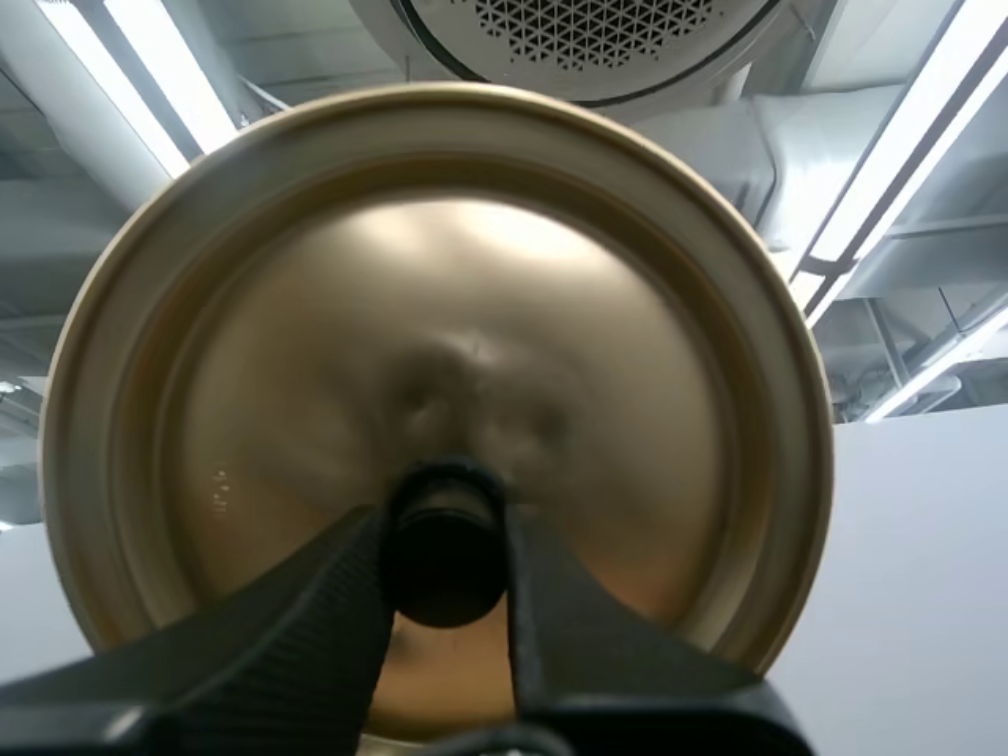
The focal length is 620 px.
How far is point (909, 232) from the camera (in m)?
2.451
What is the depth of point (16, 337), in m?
2.721
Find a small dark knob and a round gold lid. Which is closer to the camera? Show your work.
Small dark knob: pixel (446, 555), depth ≈ 11.5 cm
Round gold lid: pixel (282, 361), depth ≈ 14.3 cm
Compare the depths: 11.5 < 14.3
Closer to the camera: small dark knob
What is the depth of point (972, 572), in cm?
46.2
